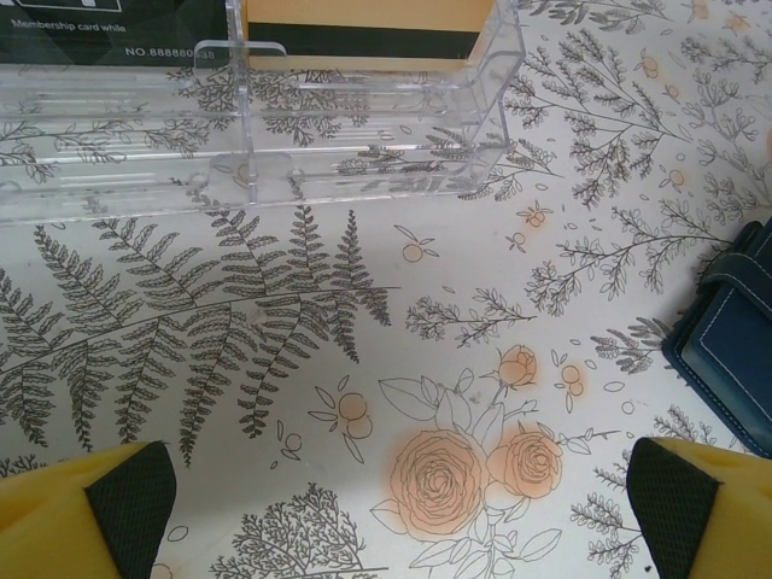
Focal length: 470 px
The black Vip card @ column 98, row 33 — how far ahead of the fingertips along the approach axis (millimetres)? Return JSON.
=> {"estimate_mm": 94}
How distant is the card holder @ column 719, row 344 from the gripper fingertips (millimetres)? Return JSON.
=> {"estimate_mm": 185}
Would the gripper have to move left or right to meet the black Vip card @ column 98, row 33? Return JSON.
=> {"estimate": "left"}
